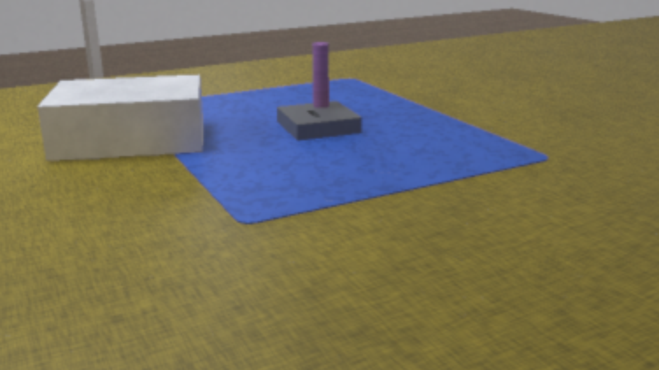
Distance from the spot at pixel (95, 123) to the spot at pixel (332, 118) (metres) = 0.203 m
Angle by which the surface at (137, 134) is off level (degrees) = 90°
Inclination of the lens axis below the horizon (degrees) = 22°
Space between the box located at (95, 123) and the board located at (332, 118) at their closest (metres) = 0.071 m
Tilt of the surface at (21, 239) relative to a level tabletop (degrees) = 0°
